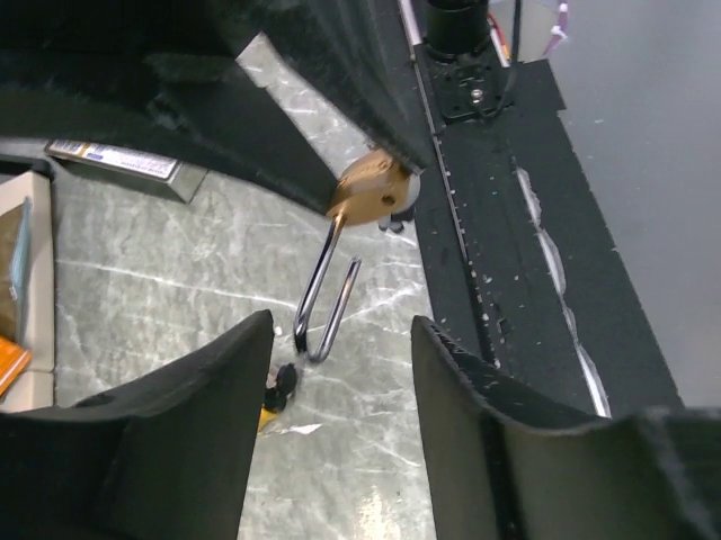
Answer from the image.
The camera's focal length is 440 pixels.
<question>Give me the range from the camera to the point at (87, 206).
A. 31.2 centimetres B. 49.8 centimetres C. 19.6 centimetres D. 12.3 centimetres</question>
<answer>B</answer>
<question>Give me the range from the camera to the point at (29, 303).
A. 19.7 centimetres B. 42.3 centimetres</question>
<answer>B</answer>
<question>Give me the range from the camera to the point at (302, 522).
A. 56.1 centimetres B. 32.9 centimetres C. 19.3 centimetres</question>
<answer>B</answer>
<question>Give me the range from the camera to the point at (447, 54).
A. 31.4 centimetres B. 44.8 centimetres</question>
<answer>B</answer>
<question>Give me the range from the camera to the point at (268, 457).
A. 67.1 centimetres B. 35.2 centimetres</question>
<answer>B</answer>
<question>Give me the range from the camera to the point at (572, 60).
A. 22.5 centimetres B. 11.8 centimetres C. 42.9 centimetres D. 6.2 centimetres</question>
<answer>C</answer>
